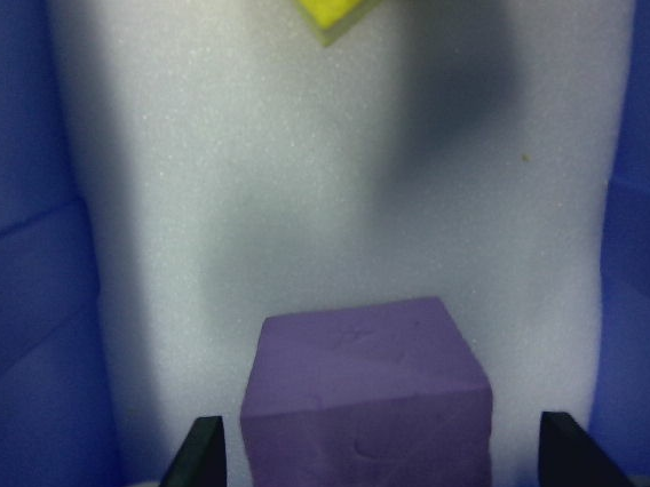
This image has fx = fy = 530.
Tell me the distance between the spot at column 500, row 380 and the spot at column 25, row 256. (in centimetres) 15.2 centimeters.
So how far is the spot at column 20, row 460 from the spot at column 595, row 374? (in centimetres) 17.8 centimeters.
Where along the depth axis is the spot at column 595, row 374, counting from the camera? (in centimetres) 18.2 centimeters.
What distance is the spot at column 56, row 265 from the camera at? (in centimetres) 15.3 centimeters.
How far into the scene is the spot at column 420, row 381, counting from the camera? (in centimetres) 12.7 centimeters.
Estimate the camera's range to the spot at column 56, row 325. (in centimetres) 15.3 centimeters.
